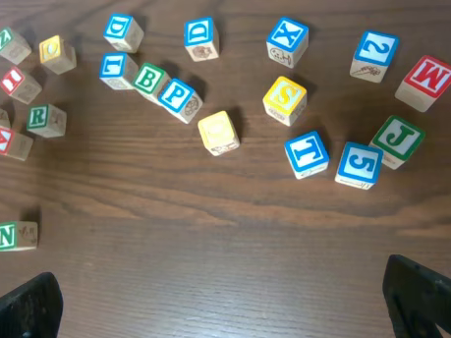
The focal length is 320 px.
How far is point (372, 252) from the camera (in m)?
0.273
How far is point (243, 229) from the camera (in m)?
0.307
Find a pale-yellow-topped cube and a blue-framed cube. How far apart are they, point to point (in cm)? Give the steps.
Pale-yellow-topped cube: at (218, 134), depth ≈ 30.2 cm
Blue-framed cube: at (308, 156), depth ≈ 27.3 cm
Offset across the image ≈ 8.0 cm
Depth offset = 30.2 − 27.3 = 2.9 cm
Total distance = √(offset across the image² + depth offset²) = √(8.0² + 2.9²) = 8.5 cm
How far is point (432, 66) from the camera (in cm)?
26.1
